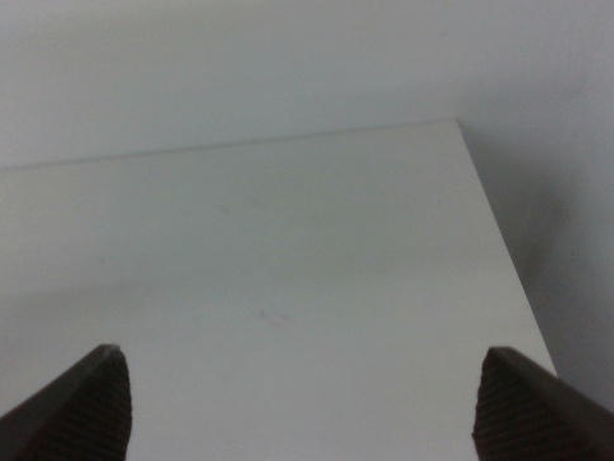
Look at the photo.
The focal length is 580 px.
**Question:** Distance of the surface at x=74, y=261 from the lens (mm)? Digits only.
**Answer:** 552

**Question:** Please tell me the depth of the surface at x=45, y=247 as seen from the camera. I need it in mm. Digits only.
**Answer:** 564

**Question:** Which has the larger depth value, the surface at x=491, y=76 or the surface at x=110, y=365?
**Answer:** surface at x=491, y=76

**Question:** Are the camera and the surface at x=399, y=415 separated by more than 1000 mm?
**Answer:** No

**Question:** does the surface at x=63, y=78 exceed 400 mm in distance from the camera
**Answer:** Yes

**Question:** Checking: how far is the surface at x=399, y=415 from the surface at x=74, y=261 (mm)? Digits only.
**Answer:** 333

